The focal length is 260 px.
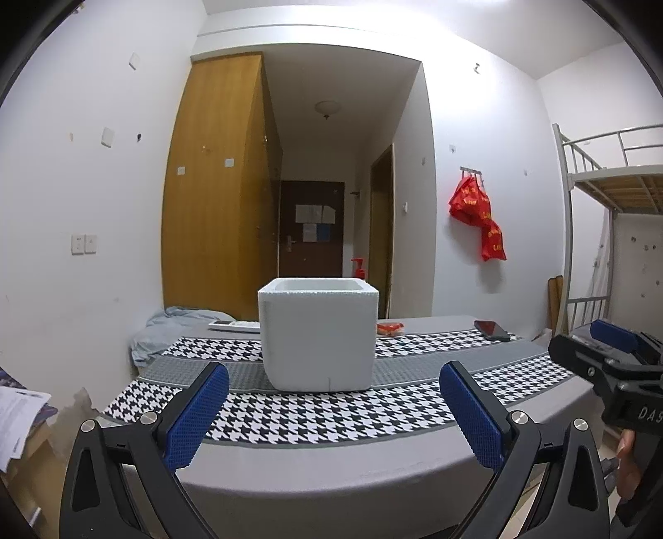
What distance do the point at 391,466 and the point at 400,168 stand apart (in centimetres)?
229.5

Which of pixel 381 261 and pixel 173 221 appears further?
pixel 381 261

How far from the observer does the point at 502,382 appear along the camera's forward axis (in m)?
0.369

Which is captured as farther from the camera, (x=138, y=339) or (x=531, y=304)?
(x=531, y=304)

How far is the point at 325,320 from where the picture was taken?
0.358 m

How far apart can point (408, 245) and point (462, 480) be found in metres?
1.947

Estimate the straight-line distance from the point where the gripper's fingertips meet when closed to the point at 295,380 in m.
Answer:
0.268

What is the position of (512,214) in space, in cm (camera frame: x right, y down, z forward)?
(141.4, -58.1, 159.5)

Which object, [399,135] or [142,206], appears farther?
[399,135]

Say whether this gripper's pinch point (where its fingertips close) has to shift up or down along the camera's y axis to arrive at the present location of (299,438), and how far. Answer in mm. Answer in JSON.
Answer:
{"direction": "down", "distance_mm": 147}

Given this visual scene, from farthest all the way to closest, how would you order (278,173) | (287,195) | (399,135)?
(287,195) → (278,173) → (399,135)

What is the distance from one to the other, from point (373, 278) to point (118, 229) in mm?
2713

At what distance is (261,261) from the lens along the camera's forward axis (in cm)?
242.7

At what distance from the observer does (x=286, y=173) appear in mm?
3822

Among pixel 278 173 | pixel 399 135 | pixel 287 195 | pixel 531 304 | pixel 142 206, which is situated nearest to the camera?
pixel 142 206

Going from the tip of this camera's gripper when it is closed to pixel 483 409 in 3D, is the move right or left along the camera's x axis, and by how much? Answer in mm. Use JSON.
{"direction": "right", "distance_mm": 54}

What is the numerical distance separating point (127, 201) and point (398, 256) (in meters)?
2.112

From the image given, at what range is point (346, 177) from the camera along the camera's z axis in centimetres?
393.7

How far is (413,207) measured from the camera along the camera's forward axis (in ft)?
6.189

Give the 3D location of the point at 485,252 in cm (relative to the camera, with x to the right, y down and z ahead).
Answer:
(105.8, -25.3, 154.7)

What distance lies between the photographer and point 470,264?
5.268 feet

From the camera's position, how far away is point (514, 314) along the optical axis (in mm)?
1731

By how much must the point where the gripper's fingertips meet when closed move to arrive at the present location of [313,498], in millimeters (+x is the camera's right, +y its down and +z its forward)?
(-20, 170, 55)

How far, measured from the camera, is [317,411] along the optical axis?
329 millimetres

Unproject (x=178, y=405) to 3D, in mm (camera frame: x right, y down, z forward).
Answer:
(-57, 43, 75)

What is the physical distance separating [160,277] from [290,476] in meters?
1.697

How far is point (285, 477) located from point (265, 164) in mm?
2560
